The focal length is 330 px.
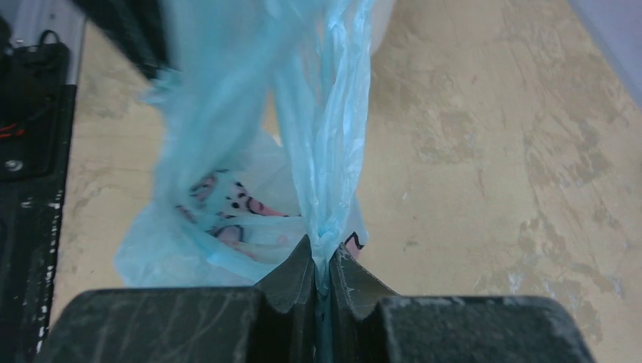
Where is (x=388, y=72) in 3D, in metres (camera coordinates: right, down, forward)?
(0.081, -0.150, 0.432)

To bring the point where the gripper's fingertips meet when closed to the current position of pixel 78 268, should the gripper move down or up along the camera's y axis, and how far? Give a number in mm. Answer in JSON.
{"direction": "down", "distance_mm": 59}

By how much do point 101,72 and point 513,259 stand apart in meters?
0.553

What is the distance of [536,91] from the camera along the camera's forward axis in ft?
1.382

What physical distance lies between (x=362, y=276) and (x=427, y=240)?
0.275m

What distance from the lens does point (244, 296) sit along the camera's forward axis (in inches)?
1.33

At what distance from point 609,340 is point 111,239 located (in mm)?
510

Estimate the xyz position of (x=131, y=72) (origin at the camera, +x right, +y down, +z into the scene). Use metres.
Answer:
(-0.262, -0.152, 0.435)

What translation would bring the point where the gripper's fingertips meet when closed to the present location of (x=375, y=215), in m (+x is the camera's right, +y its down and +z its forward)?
(0.054, 0.006, 0.209)

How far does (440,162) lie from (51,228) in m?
0.438

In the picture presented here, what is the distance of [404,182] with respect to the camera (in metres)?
0.372

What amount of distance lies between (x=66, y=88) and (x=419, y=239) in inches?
18.82

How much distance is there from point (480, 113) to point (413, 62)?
0.364 feet

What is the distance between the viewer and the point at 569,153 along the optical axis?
38.7 centimetres

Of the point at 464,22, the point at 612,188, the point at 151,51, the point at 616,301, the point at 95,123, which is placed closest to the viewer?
the point at 151,51

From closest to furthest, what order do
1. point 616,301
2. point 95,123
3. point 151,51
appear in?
point 151,51 < point 616,301 < point 95,123

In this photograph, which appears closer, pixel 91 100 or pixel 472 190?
pixel 472 190

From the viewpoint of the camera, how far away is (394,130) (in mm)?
399

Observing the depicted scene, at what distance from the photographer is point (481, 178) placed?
374 mm

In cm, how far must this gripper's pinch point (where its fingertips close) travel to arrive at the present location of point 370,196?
22.4

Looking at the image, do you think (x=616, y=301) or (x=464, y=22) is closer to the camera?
(x=616, y=301)

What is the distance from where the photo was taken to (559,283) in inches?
12.99

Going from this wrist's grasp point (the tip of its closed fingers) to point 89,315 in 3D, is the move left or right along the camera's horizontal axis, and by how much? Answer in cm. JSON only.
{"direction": "left", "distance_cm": 2.1}

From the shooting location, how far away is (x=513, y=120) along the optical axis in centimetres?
40.4

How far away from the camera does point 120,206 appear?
1.191 feet

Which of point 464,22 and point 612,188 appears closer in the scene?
point 612,188

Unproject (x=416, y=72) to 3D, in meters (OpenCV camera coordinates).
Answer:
(0.117, -0.150, 0.432)
